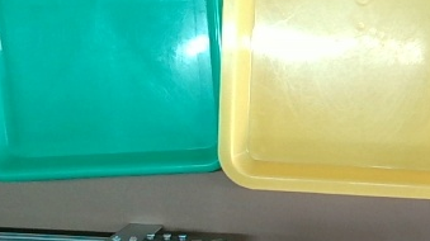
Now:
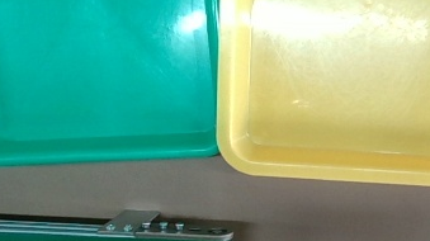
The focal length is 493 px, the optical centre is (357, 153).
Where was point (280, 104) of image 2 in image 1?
[279, 122]
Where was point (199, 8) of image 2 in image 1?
[203, 32]
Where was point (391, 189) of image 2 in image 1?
[384, 202]
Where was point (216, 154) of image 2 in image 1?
[217, 169]
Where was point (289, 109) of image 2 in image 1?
[287, 126]
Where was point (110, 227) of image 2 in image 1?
[116, 239]
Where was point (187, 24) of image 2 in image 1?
[191, 47]
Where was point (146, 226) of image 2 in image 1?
[150, 237]
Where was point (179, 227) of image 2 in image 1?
[182, 239]
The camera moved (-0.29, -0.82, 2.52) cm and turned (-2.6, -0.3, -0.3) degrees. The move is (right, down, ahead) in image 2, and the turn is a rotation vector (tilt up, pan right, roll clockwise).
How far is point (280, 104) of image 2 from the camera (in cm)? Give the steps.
Match in image 1: (279, 122)
Lens distortion: small
Without the rotation = (279, 122) rotated by (2.6, 0.3, 0.3) degrees = (282, 99)
Parallax in y = 99 − 104 = -5 px, too small to triangulate
Estimated depth ≈ 47.8 cm
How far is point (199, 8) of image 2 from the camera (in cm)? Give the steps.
Match in image 1: (203, 32)
Lens distortion: small
Without the rotation = (203, 32) rotated by (2.6, 0.3, 0.3) degrees = (205, 7)
Parallax in x = 205 − 199 = 6 px, too small to triangulate
Estimated depth ≈ 45.9 cm
